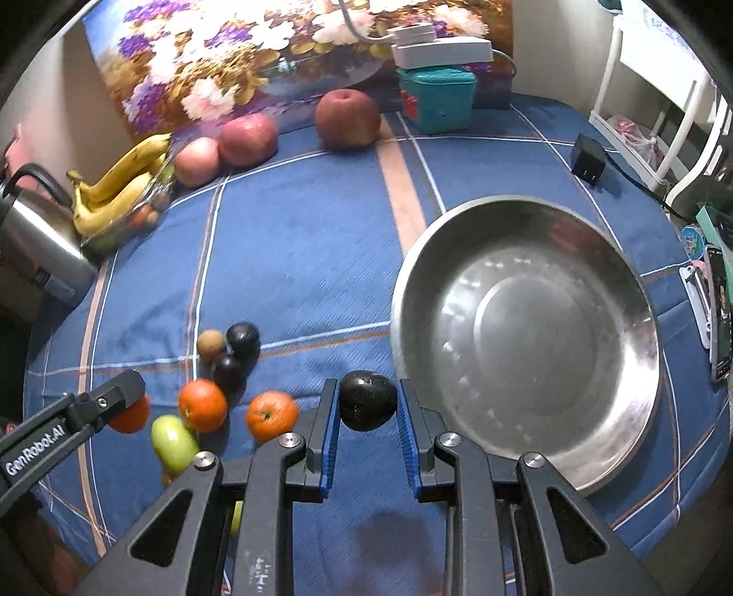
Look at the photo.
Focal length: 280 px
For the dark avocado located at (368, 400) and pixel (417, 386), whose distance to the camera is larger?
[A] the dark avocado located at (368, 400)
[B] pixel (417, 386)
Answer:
[B] pixel (417, 386)
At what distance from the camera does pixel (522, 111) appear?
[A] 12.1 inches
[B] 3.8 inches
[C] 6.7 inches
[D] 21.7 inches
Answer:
[A] 12.1 inches
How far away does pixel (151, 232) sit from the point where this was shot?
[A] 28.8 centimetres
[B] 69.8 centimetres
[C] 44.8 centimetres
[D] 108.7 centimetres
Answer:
[A] 28.8 centimetres
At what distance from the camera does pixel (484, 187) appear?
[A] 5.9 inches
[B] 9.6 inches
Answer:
[B] 9.6 inches
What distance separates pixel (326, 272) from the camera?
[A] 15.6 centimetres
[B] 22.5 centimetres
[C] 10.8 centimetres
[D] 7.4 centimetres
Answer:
[B] 22.5 centimetres
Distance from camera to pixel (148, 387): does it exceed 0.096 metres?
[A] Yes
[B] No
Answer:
[A] Yes
